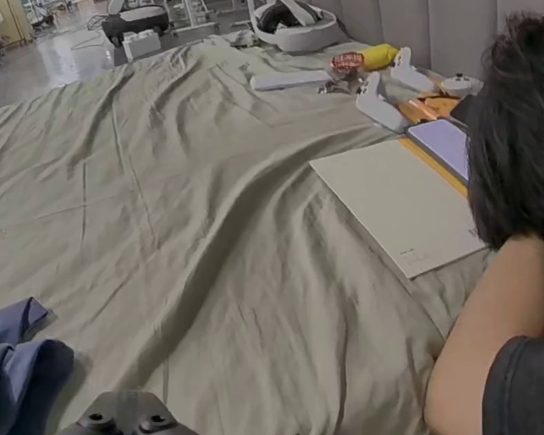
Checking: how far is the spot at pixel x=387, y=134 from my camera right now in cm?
Around 55.3 centimeters.
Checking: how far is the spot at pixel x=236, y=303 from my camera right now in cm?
Around 33.2 centimeters.
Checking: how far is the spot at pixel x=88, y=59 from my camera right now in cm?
Around 380.0 centimeters.
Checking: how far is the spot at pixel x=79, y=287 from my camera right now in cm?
Around 35.0 centimeters.
